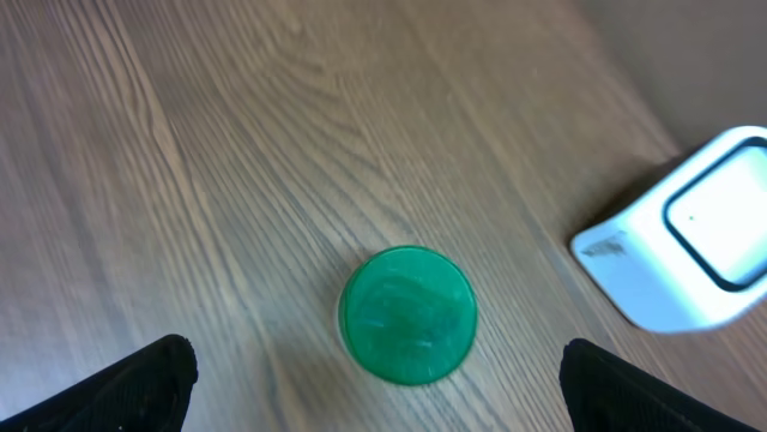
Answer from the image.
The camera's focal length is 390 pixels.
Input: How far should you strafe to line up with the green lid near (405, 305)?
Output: right: 1.1 cm
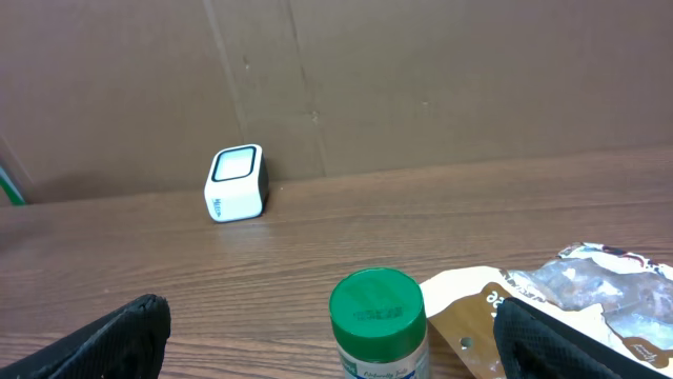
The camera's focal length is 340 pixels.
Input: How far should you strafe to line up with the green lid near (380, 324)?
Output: right: 2.9 cm
